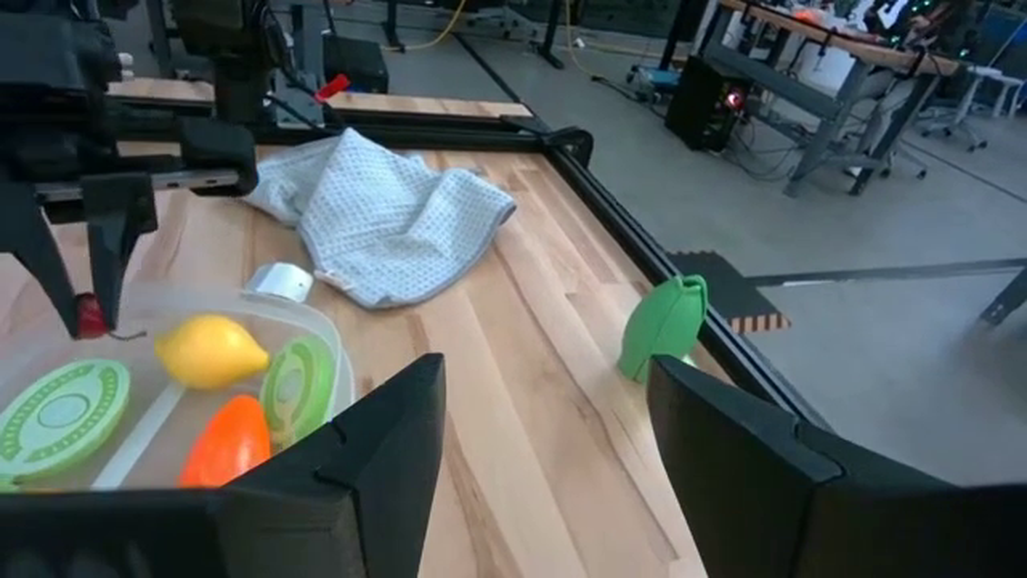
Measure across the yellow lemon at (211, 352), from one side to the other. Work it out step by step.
Physical span ≈ 4.4 cm
Edge pixels: (196, 317), (226, 386)
Span in pixels = √((226 - 196)² + (386 - 317)²) = 75 px
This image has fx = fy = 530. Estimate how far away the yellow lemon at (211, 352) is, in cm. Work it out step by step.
Distance from the camera = focal length × physical span / span in pixels = 530 × 4.4 / 75 = 31.1 cm
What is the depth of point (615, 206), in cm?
60.4
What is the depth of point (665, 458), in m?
0.099
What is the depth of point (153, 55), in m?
2.608
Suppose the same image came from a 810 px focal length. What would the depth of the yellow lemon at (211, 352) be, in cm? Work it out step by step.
Distance from the camera = focal length × physical span / span in pixels = 810 × 4.4 / 75 = 47.5 cm
